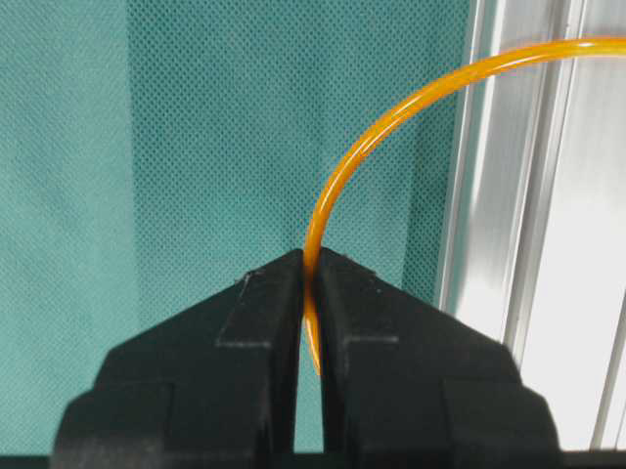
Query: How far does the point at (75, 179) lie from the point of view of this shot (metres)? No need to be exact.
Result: 0.19 metres
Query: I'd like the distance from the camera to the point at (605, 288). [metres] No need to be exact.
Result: 0.17 metres
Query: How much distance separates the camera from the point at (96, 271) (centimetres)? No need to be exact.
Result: 20 centimetres
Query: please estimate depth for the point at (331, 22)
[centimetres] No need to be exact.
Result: 17 centimetres
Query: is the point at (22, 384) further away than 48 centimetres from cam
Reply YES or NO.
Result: NO
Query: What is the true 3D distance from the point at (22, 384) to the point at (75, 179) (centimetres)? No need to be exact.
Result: 8 centimetres
